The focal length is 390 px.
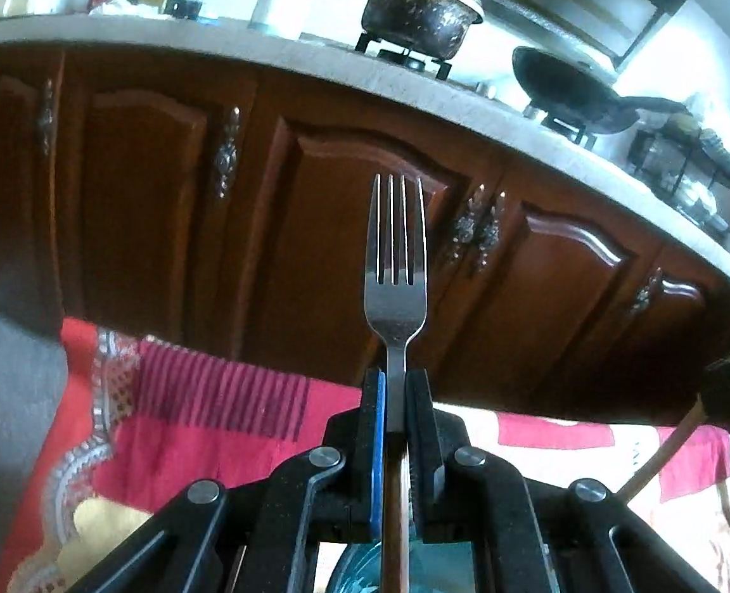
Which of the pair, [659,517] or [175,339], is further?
[175,339]

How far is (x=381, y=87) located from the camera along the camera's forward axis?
482mm

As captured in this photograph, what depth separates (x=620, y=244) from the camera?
62.0cm

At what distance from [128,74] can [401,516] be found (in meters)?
0.681

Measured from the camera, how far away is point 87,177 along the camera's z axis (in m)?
0.559

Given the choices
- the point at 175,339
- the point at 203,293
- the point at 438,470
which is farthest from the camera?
the point at 175,339

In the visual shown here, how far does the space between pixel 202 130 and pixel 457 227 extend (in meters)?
0.436

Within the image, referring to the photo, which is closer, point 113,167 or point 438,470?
point 438,470

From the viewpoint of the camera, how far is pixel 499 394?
2.715ft

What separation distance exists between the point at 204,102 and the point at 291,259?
11.72 inches

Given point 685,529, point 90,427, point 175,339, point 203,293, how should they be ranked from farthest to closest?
point 175,339, point 203,293, point 685,529, point 90,427

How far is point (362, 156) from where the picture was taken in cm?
55.6

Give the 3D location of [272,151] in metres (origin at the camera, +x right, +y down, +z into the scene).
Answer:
(-0.141, -0.218, 0.551)

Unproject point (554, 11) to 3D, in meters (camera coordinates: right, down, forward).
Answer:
(0.507, -0.791, 0.769)

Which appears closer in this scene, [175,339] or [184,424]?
[184,424]

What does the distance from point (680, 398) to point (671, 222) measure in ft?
2.059

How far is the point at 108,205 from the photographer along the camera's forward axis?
1.935 ft

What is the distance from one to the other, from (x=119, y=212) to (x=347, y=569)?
701 mm

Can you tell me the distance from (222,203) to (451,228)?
0.375 metres

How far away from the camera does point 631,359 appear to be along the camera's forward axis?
0.776m

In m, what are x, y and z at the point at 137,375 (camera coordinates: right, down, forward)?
(-0.171, 0.059, 0.254)

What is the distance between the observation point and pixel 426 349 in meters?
0.754

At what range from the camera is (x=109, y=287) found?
2.239 feet
